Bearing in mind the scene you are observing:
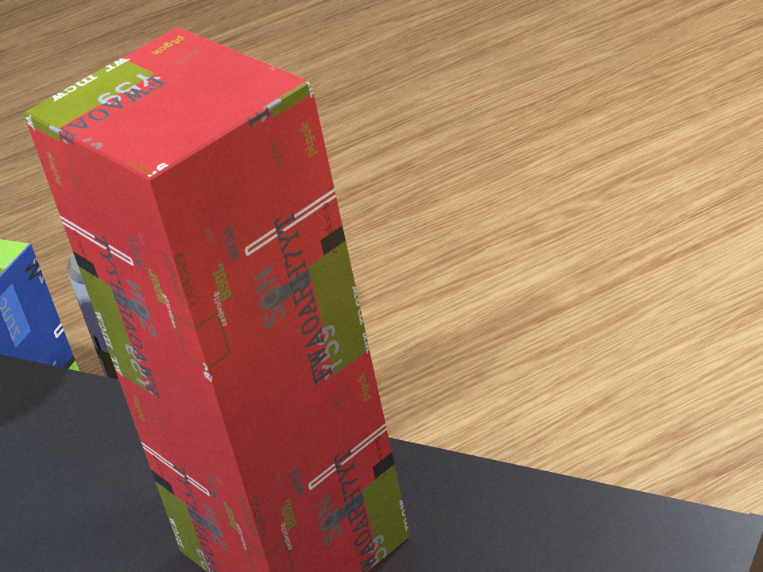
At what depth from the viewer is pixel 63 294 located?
1.209 metres

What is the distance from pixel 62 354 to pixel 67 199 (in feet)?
1.442

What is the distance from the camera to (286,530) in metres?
0.567

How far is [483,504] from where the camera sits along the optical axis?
63.4 centimetres

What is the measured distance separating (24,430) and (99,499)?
0.070 metres

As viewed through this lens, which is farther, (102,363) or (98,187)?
(102,363)

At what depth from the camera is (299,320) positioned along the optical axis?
20.82 inches

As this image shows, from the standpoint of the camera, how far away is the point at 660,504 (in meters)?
0.617

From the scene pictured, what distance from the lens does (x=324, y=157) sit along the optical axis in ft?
1.667

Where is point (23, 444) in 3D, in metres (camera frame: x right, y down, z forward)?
(-0.171, 0.076, 0.712)

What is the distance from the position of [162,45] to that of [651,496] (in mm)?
274

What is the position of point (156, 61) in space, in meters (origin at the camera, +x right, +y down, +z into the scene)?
(-0.078, -0.078, 0.518)

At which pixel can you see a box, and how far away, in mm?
(227,303), 501 mm

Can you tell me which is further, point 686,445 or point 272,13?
point 272,13

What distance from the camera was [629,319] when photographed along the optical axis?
107.2cm

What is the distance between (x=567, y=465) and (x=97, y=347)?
1.092 feet

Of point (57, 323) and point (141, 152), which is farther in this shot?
point (57, 323)

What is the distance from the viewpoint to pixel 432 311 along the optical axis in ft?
3.660
